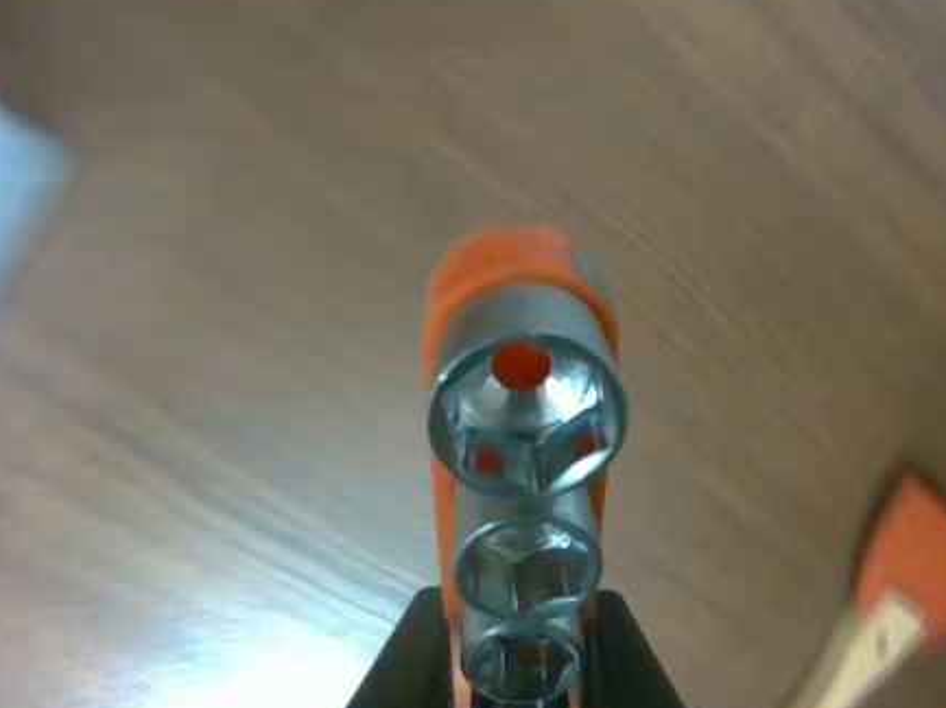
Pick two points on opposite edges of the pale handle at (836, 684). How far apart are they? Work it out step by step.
Physical size ≈ 3.0 cm
Endpoints: (815, 665), (858, 705)
Size in the image = √((858 − 815)² + (705 − 665)²) = 59 px
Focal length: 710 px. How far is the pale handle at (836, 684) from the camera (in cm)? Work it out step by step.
Depth = focal length × physical size / size in the image = 710 × 3.0 / 59 = 36.1 cm
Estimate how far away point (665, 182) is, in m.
0.309
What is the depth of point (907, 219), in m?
0.348
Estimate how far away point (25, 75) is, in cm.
23.8
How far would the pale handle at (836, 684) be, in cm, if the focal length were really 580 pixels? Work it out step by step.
Depth = focal length × physical size / size in the image = 580 × 3.0 / 59 = 29.5 cm
